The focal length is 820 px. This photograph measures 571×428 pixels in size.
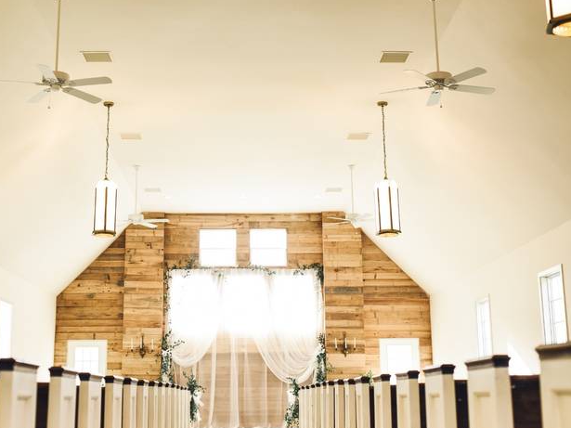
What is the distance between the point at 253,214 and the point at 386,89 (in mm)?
7302

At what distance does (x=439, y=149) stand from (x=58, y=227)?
19.9 ft

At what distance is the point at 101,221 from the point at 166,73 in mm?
1816

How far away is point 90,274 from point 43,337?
5.44 feet

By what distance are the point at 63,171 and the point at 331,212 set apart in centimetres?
643

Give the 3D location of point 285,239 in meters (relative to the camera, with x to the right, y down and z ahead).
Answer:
(0.00, 0.49, 16.23)

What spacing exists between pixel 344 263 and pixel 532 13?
31.6 feet

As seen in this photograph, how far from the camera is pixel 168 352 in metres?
15.4

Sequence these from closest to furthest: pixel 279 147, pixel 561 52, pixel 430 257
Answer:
pixel 561 52 < pixel 279 147 < pixel 430 257

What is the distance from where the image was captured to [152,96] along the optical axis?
370 inches

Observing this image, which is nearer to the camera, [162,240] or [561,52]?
[561,52]

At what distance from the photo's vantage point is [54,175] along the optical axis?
10.8 m

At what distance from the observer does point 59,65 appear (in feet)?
27.4

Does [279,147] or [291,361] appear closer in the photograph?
[279,147]

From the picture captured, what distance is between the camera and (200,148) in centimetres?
1163

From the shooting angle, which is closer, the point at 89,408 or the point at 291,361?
the point at 89,408

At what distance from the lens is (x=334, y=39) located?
791 centimetres

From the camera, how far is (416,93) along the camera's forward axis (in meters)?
9.34

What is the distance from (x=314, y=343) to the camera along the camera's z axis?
15672 mm

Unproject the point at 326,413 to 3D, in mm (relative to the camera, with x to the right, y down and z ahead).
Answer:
(451, 2226, 9284)

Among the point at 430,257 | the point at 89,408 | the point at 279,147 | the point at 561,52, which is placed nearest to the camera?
the point at 89,408

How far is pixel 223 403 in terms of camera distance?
15.6 m

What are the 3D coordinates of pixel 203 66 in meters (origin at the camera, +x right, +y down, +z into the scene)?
(-0.85, -1.54, 8.51)
